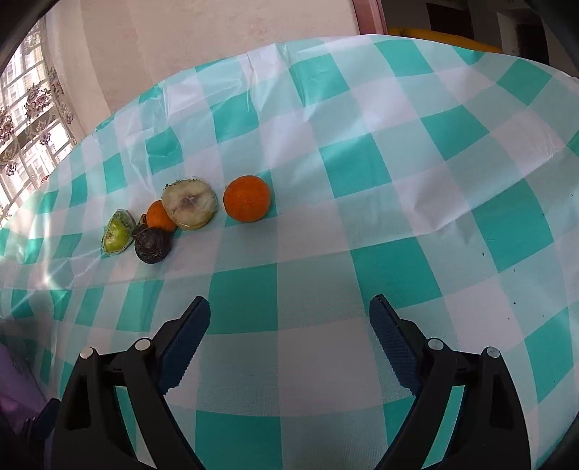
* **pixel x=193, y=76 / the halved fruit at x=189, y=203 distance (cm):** 17
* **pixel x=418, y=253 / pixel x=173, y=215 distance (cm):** 23
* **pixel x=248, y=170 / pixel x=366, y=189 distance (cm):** 13
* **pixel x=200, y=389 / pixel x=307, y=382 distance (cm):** 7
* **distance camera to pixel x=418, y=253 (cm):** 15
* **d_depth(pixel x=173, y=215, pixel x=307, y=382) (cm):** 10
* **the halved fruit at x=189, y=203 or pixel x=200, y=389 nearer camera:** pixel x=200, y=389
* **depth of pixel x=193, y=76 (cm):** 21
